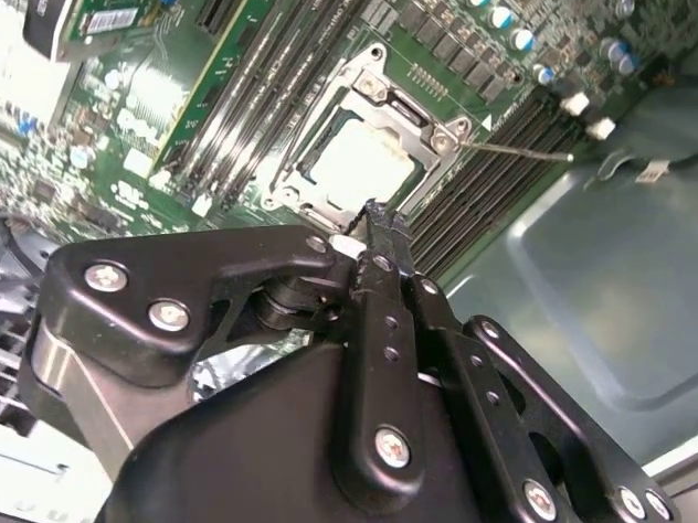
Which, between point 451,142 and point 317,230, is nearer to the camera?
point 451,142

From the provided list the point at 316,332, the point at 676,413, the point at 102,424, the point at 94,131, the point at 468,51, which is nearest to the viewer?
the point at 102,424

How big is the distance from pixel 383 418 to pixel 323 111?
17.6 cm

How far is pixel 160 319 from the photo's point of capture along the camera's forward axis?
68 millimetres

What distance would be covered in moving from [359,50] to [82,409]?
0.185m

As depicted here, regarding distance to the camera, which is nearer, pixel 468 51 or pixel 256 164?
pixel 468 51

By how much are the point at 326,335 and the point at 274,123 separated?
139 mm

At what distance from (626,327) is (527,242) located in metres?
0.082

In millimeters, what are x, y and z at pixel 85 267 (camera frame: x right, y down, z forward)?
(-42, 1, 69)

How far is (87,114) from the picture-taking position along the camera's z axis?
0.211 meters

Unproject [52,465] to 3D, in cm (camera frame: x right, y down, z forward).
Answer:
(-16.1, 11.1, 23.6)

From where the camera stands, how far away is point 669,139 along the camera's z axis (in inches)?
7.55

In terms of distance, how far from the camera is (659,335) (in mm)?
155

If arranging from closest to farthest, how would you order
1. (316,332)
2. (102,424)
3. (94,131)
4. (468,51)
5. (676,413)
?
1. (102,424)
2. (316,332)
3. (676,413)
4. (468,51)
5. (94,131)

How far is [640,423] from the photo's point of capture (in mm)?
143

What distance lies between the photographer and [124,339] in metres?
0.063

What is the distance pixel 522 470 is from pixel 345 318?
4.7 cm

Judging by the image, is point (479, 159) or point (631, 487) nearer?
point (631, 487)

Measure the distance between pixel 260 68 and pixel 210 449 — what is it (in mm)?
185

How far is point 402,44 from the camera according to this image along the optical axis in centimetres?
19.9

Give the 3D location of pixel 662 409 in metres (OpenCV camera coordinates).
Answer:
(0.101, 0.048, 0.140)

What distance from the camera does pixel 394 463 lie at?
6.0cm

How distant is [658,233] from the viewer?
17.7cm
